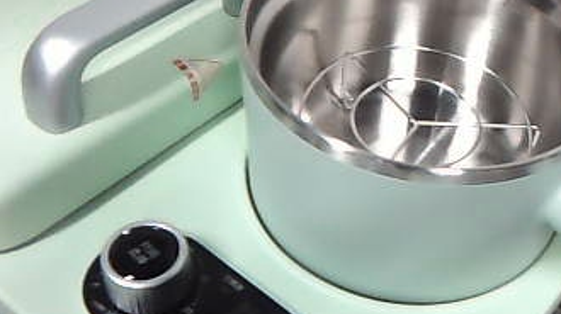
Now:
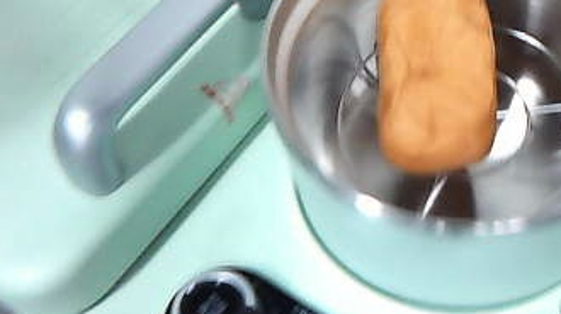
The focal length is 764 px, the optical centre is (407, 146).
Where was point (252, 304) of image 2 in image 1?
[184, 257]
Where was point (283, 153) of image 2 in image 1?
[238, 144]
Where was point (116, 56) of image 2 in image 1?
[102, 4]
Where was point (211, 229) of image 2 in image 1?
[155, 198]
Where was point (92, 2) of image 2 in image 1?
out of view
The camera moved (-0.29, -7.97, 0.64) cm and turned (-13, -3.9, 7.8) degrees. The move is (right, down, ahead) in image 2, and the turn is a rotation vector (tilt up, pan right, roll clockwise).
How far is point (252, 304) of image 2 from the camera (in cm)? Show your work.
Match in image 1: (184, 257)
Lens distortion: small
Corrected for the turn = (184, 257) rotated by (13, 3.9, -7.8) degrees = (246, 108)
Disparity in y = 108 - 304 = -196 px
Pixels from centre = 108 - 146 = -38 px
Depth = (focal length * move down - pixels from centre * move ahead) / disparity = (764 * (-7.97) - (-38) * 0.64) / (-196) = (-6089.08 - (-24.32)) / (-196) = -6064.76 / (-196) = 30.9 cm
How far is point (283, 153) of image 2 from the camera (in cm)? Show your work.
Match in image 1: (238, 144)
Lens distortion: small
Corrected for the turn = (238, 144) rotated by (13, 3.9, -7.8) degrees = (278, -11)
Disparity in y = -11 - 153 = -164 px
Pixels from centre = -11 - 146 = -157 px
Depth = (focal length * move down - pixels from centre * move ahead) / disparity = (764 * (-7.97) - (-157) * 0.64) / (-164) = (-6089.08 - (-100.48)) / (-164) = -5988.6 / (-164) = 36.5 cm
